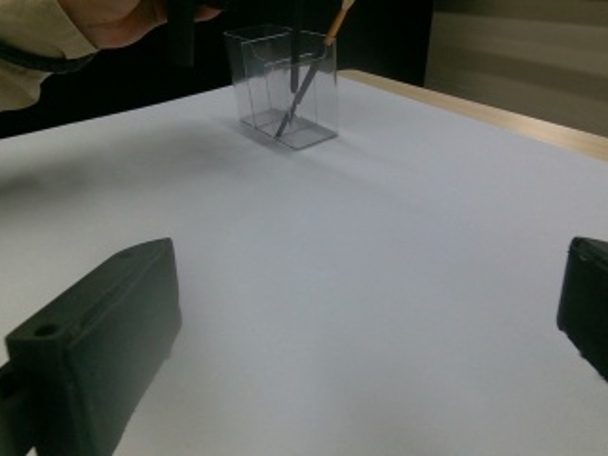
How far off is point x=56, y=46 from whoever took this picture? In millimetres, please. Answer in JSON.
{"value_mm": 354}
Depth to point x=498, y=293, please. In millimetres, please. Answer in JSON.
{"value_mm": 237}
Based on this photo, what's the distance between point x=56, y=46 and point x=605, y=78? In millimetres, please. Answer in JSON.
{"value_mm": 1464}
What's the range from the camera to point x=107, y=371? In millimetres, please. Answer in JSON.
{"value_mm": 68}
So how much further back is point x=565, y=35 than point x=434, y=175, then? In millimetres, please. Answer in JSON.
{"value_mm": 900}
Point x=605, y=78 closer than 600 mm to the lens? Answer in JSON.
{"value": false}
